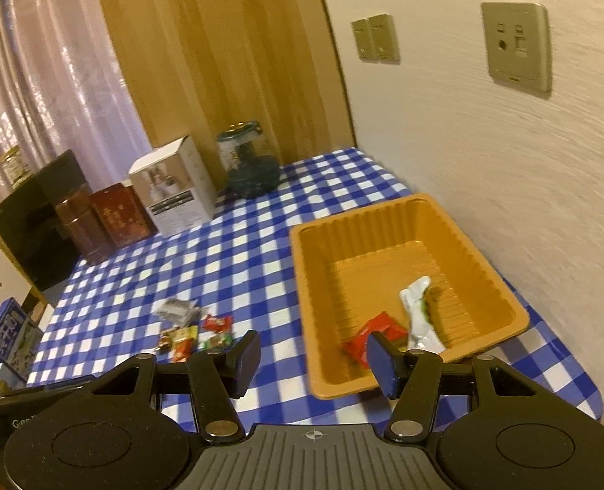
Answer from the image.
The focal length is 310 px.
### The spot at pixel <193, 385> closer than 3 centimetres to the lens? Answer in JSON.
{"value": false}

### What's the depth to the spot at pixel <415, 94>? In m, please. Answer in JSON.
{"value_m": 0.443}

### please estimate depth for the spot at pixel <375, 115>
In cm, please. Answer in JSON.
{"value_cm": 64.1}

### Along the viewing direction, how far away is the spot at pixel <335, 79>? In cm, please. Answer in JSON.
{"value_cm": 73.2}

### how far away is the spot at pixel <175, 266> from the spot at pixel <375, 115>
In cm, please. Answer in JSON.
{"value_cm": 53.2}

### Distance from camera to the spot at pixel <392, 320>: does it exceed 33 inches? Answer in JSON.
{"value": false}

